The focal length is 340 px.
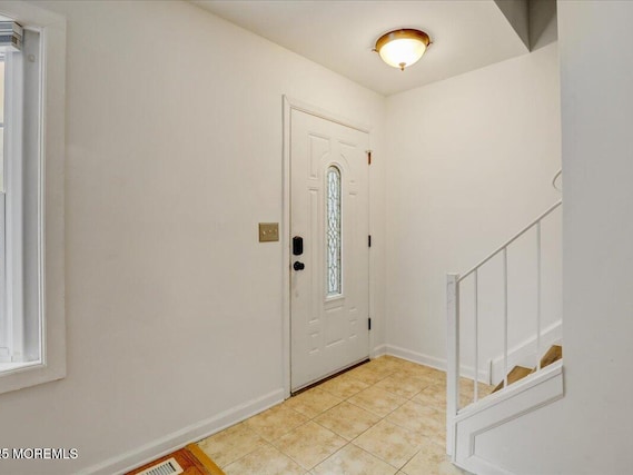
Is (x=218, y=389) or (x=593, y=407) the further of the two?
(x=218, y=389)

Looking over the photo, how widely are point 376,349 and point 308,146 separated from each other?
1993mm

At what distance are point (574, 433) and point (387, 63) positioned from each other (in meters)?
2.51

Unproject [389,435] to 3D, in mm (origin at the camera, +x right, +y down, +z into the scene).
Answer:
(441, 1185, 2037)

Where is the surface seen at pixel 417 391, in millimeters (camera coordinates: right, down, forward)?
(771, 1167, 2582)

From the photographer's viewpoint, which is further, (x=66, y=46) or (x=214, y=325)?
(x=214, y=325)

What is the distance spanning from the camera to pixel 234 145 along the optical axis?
218 cm

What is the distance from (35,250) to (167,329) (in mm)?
716

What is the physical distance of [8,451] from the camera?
1.44 m

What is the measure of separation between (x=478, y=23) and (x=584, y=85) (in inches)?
40.5

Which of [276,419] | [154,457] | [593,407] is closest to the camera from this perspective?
[593,407]

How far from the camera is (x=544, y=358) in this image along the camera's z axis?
201 cm

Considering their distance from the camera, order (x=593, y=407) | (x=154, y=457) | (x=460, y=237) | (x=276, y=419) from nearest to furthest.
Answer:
(x=593, y=407) < (x=154, y=457) < (x=276, y=419) < (x=460, y=237)

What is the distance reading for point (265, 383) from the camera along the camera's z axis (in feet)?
7.72

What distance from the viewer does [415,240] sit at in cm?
314

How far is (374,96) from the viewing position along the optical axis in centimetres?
322

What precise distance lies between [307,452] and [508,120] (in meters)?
2.66

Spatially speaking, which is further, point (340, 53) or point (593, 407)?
point (340, 53)

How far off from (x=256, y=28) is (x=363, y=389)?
105 inches

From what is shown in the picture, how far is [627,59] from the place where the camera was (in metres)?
1.32

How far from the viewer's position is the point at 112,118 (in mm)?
1708

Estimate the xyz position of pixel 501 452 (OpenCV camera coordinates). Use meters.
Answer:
(0.88, 1.02, 1.61)

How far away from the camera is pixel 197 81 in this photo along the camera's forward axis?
2.02 metres
